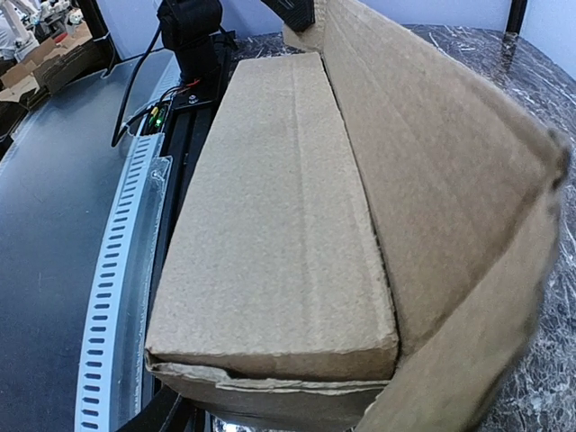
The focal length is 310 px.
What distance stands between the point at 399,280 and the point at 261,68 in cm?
14.4

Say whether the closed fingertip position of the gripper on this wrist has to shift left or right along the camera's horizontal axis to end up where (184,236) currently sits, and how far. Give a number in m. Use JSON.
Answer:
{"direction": "left", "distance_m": 0.023}

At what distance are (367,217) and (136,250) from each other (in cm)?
26.1

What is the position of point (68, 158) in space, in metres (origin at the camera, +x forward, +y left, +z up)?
(0.394, 0.325, 0.090)

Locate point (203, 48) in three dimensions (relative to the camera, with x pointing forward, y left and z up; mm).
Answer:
(405, 113, 252)

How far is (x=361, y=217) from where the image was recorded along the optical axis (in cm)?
7.3

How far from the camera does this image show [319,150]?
94 millimetres

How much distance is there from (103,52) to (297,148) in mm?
712

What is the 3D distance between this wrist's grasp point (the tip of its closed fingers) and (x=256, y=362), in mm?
49

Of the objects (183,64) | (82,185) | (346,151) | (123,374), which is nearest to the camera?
(346,151)

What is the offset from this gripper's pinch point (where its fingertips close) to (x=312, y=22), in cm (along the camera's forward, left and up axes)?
(6.8, -2.0, 17.0)

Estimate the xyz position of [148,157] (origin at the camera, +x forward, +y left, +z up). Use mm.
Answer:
(355, 162, 74)

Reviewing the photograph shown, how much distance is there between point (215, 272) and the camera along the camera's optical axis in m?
0.064

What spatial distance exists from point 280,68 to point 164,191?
0.209 meters

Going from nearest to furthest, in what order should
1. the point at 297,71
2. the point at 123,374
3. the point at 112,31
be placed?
the point at 297,71 → the point at 123,374 → the point at 112,31

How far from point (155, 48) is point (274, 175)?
701mm

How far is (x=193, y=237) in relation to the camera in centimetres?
7.2

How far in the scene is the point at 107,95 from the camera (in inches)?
19.54

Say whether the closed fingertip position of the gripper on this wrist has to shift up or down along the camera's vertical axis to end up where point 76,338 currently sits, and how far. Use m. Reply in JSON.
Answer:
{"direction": "down", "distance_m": 0.060}

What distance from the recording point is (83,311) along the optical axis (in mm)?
242

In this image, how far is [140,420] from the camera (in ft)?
0.183

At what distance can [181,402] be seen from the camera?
0.225 ft

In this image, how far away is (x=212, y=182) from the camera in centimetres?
8.7

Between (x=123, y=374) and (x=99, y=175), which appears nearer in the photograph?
(x=123, y=374)

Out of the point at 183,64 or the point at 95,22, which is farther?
the point at 95,22

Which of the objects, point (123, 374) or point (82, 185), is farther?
point (82, 185)

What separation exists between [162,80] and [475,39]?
0.637 m
